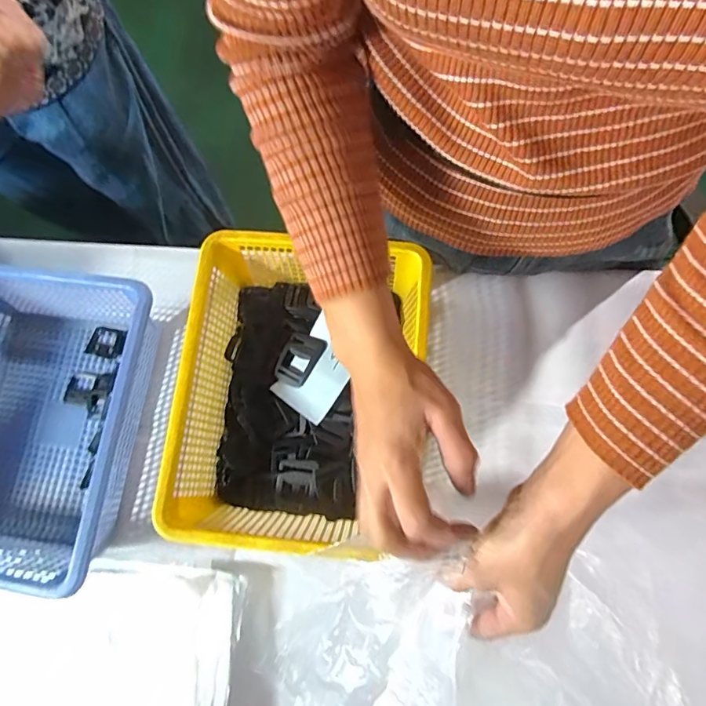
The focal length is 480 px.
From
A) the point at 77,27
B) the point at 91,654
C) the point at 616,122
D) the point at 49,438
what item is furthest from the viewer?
the point at 77,27

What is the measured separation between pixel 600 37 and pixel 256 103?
192 mm

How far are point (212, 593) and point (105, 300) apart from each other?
28.9 centimetres

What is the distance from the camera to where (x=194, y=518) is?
1.335 feet

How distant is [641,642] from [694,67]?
325 mm

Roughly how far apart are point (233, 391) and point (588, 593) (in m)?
0.332

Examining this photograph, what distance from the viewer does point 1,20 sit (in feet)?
1.138

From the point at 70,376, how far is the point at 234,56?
0.373 m

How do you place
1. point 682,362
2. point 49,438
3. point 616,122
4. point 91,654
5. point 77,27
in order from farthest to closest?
point 77,27
point 49,438
point 91,654
point 616,122
point 682,362

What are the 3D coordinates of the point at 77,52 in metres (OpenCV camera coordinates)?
(-0.339, -0.369, 0.592)

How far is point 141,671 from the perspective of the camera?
422mm

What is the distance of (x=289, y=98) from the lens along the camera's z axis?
11.11 inches

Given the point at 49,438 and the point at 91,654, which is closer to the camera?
the point at 91,654

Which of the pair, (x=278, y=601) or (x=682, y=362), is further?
(x=278, y=601)

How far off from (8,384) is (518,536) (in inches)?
20.15

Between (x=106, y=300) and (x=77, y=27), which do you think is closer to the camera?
(x=106, y=300)

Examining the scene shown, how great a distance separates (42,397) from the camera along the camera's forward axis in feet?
1.648

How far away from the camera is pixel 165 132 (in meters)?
0.822

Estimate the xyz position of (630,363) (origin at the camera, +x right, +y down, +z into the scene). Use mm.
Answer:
(154, 6, 268)

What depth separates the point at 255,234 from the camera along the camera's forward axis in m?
0.436

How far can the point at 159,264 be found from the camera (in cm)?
53.7

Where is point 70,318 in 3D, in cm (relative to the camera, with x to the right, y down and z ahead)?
(-30.3, -3.7, 51.6)

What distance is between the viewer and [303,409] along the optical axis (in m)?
0.449
